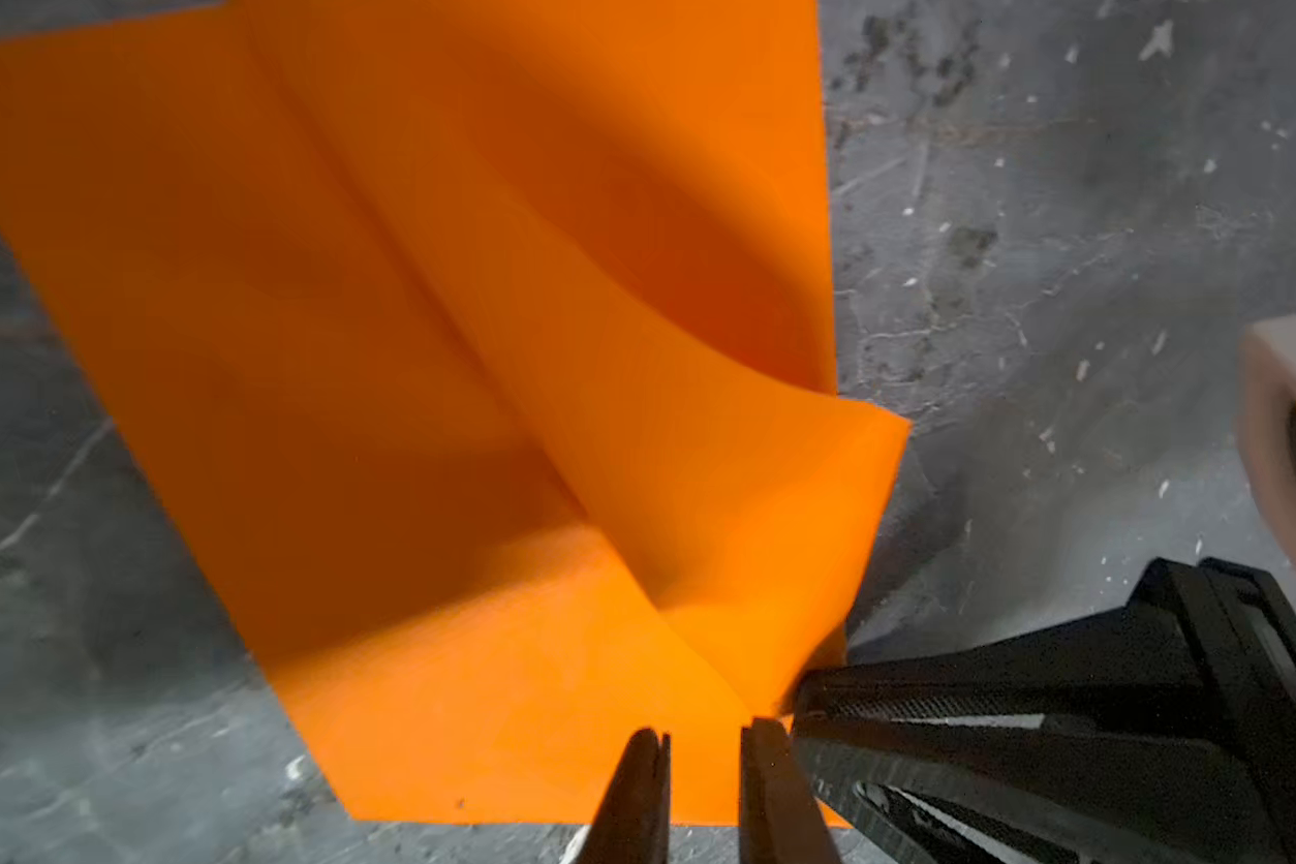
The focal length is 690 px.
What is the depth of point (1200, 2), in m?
0.154
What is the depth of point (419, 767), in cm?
11.0
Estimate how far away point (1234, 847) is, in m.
0.108
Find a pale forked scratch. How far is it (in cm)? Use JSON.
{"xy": [104, 426], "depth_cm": 7.5}
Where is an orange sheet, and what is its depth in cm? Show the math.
Pixel: (422, 245)
Opposite edges: (166, 508), (821, 118)
Size in the image = √((821 − 166)² + (508 − 118)²) = 762 px
Physical size ≈ 10.1 cm
Depth = focal length × physical size ÷ size in the image = 690 × 10.1 ÷ 762 = 9.1 cm
